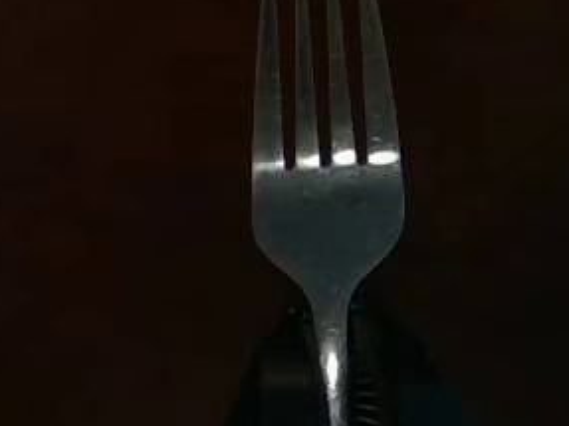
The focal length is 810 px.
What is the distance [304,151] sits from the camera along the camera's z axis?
12.4 centimetres

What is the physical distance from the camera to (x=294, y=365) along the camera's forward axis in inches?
3.52

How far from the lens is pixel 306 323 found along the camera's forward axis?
101 millimetres

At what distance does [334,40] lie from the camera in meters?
0.138

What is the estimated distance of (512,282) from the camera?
0.146 m
